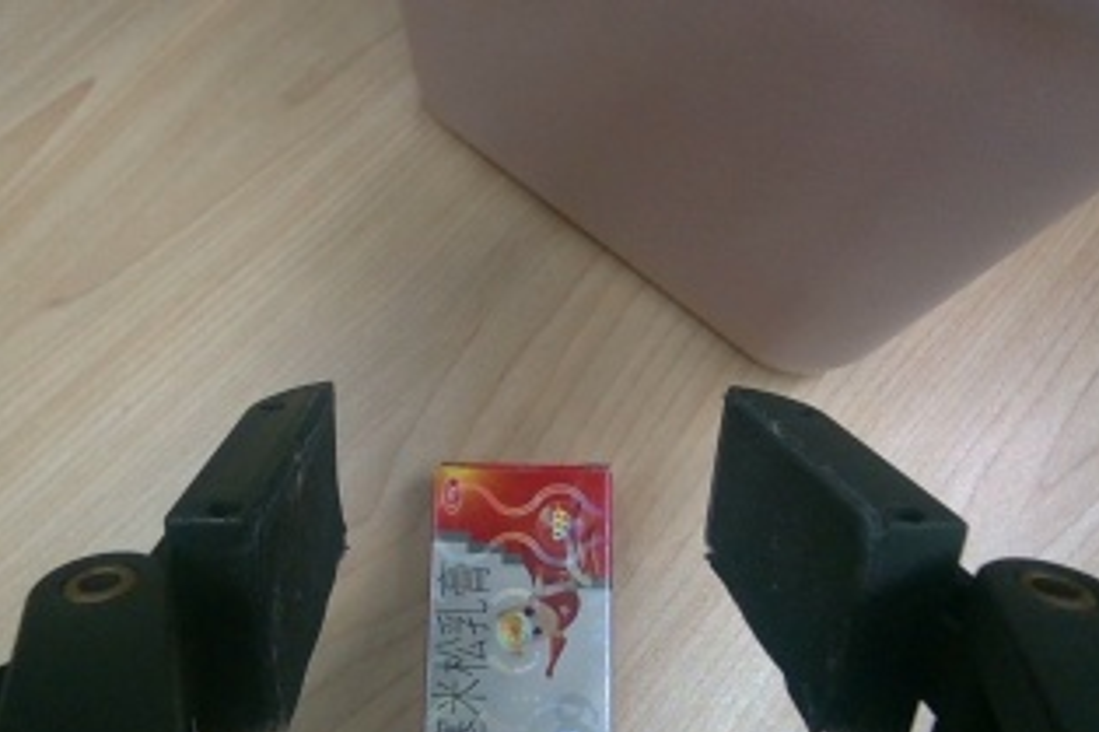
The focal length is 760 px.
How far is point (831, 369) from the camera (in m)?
0.19
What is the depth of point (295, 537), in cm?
8.3
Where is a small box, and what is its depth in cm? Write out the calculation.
Location: (516, 726)
Edges: (427, 651), (606, 654)
Size in pixels = sqrt((606 - 427)^2 + (654 - 651)^2) = 179 px
Real size ≈ 3.7 cm
Depth = focal length * real size / size in pixels = 760 * 3.7 / 179 = 15.7 cm
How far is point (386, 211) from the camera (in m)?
0.21
